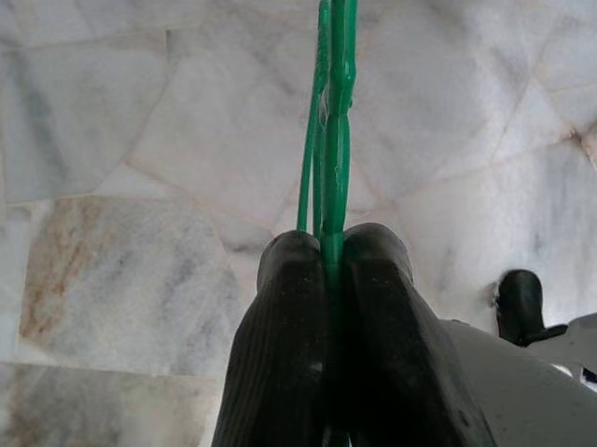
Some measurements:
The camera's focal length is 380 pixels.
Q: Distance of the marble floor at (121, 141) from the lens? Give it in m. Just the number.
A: 0.720
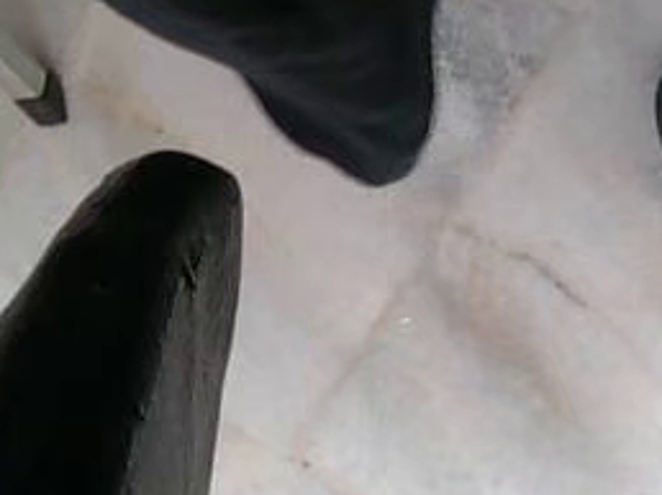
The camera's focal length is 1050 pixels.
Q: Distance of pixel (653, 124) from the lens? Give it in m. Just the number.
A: 0.625
